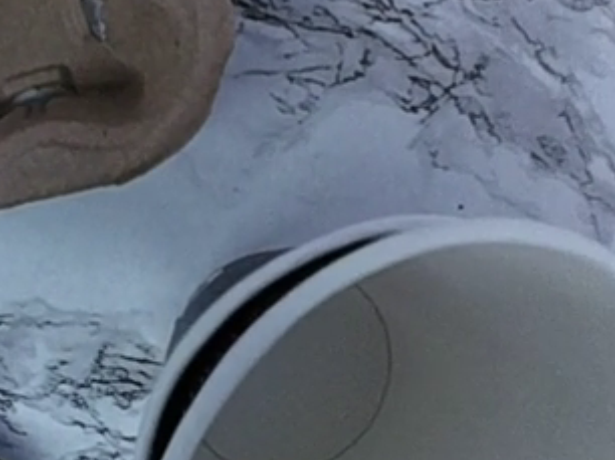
What's the distance from my viewpoint to the spot at [129, 348], in cm? Answer in JSON. -> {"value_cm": 20.1}
What's the distance from my viewpoint to the spot at [372, 35], in cm? Answer in JSON. -> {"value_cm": 21.9}
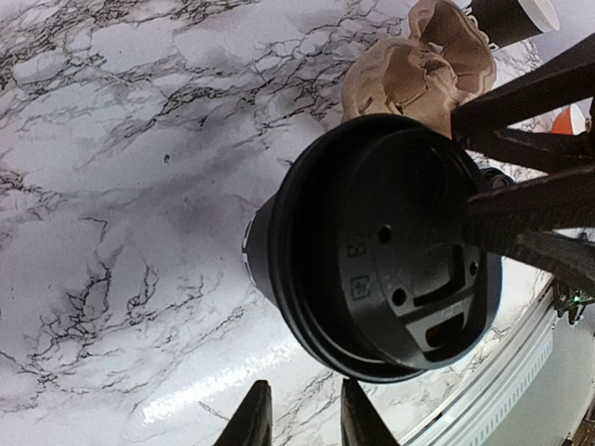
What's the distance from my viewpoint to the spot at [117, 103], in cm? Answer in JSON. -> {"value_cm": 15.6}
What's the distance from my viewpoint to the spot at [240, 327], in cm? Answer in JSON. -> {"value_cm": 18.0}
